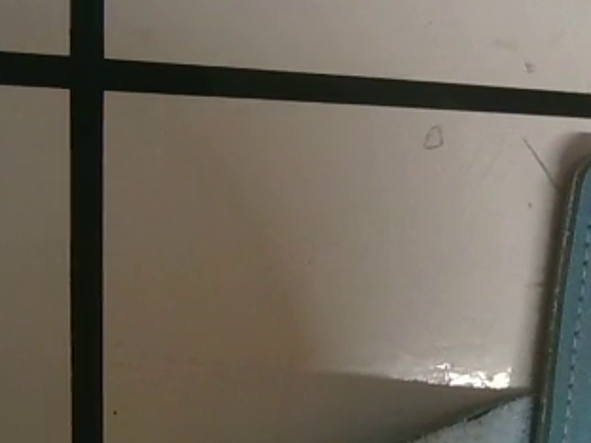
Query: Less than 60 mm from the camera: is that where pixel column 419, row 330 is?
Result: no
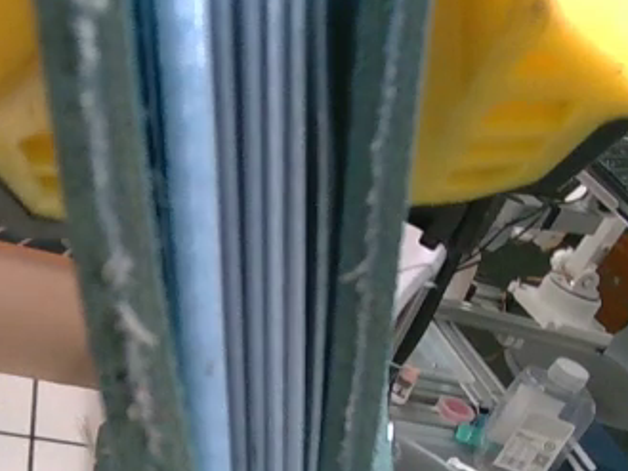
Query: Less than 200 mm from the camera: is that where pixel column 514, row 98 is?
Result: yes
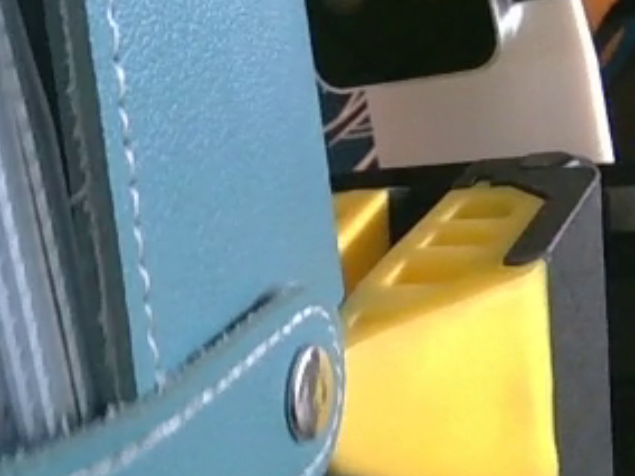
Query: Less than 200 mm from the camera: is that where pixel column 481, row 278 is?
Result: yes
